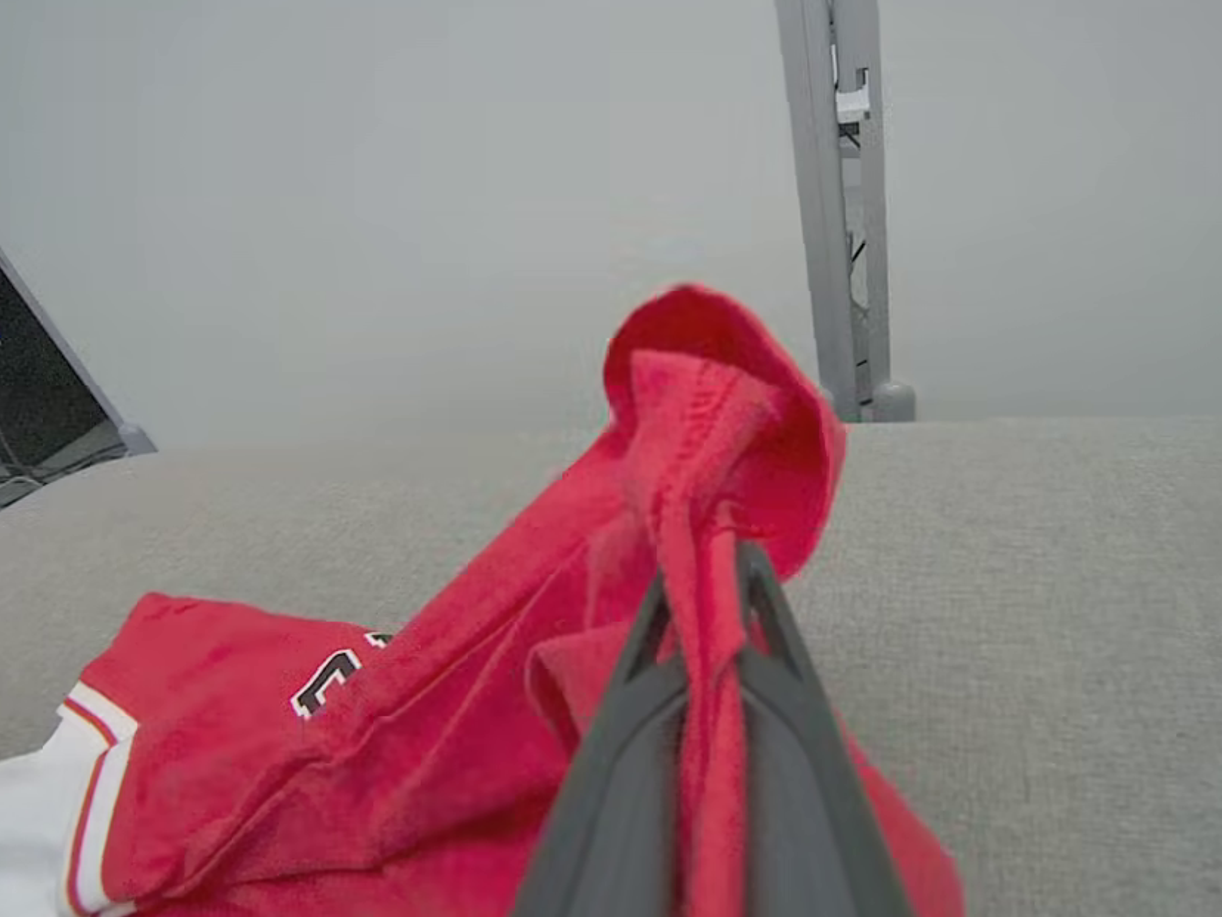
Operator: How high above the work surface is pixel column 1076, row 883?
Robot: 0mm.
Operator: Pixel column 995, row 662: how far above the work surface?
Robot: 0mm.
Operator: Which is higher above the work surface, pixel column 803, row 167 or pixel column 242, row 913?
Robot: Pixel column 803, row 167.
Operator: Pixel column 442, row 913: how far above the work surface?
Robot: 19mm.
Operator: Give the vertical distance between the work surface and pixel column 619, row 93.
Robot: 159mm.
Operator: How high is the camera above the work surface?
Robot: 204mm.
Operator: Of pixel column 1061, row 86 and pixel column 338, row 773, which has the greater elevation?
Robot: Pixel column 1061, row 86.
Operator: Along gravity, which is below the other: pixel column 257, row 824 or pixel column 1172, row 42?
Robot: Pixel column 257, row 824.
